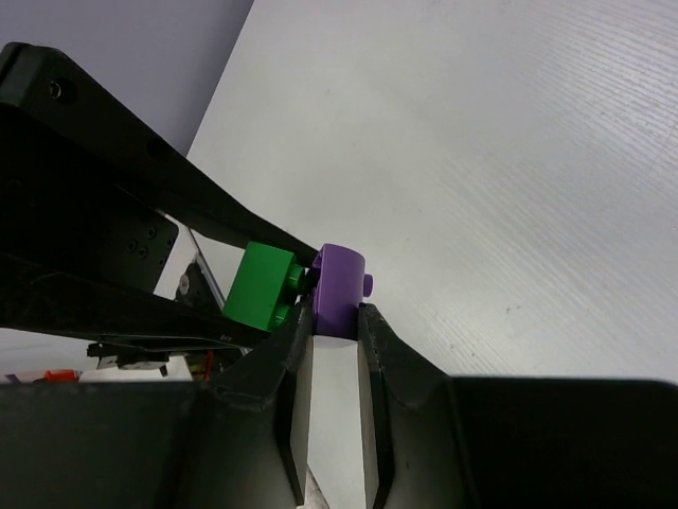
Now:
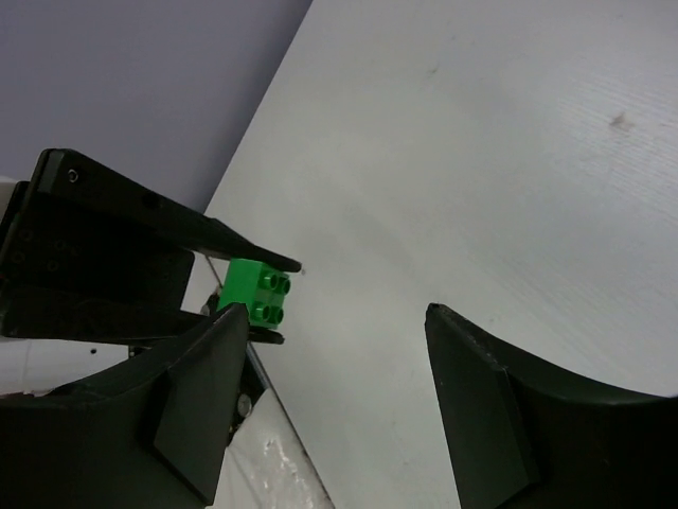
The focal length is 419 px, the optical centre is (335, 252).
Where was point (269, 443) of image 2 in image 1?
hidden
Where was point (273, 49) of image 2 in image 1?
out of view
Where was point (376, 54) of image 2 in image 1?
out of view
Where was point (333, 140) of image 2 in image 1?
[319, 85]
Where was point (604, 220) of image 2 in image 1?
[663, 189]
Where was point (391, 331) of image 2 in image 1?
[388, 315]
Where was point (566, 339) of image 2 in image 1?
[602, 338]
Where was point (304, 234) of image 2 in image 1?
[288, 198]
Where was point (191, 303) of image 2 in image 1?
[170, 272]
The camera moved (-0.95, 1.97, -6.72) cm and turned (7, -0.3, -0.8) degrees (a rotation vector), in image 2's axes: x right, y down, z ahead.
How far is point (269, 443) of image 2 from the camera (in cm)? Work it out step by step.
In image 1: hidden, so can't triangulate
Depth ≈ 51.9 cm
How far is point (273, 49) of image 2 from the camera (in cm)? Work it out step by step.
In image 1: out of view, so can't triangulate
Depth ≈ 67.7 cm
